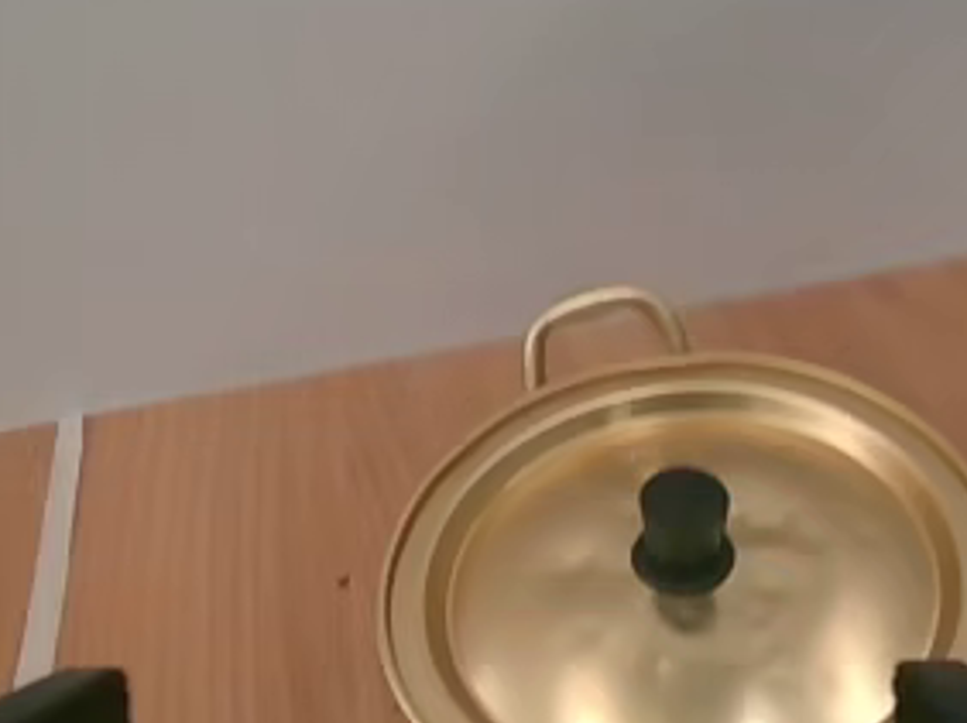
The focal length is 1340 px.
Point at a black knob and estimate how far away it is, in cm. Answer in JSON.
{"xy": [684, 532], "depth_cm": 33.8}
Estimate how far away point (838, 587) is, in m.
0.35
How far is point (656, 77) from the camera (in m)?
0.49
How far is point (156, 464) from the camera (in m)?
0.51
